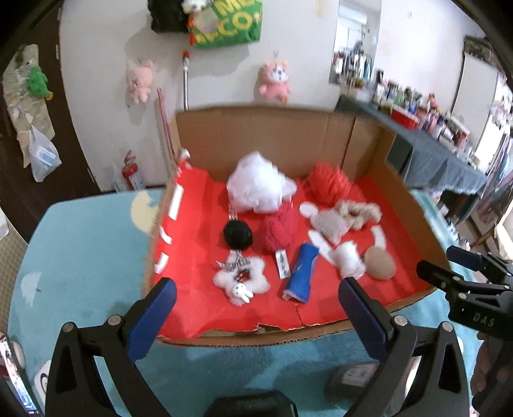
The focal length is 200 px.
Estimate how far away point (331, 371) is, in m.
0.15
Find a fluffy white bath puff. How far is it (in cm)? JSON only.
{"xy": [258, 188], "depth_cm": 25.1}
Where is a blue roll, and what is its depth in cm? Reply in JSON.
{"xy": [301, 273], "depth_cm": 20.9}
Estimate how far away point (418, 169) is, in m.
0.59
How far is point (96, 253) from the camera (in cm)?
23.0
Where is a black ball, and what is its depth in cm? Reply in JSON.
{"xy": [238, 235], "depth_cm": 22.8}
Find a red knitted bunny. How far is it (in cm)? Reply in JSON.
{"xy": [279, 229], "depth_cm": 22.8}
